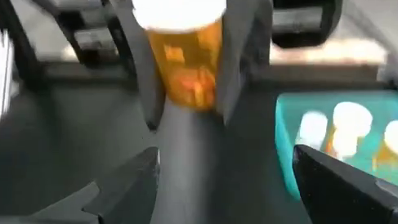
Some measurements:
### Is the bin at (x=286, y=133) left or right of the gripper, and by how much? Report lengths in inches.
3.4 right

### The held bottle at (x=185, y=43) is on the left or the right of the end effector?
left

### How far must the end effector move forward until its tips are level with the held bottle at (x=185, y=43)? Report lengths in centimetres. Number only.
2.9

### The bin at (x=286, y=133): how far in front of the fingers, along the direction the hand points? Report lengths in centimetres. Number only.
19.9

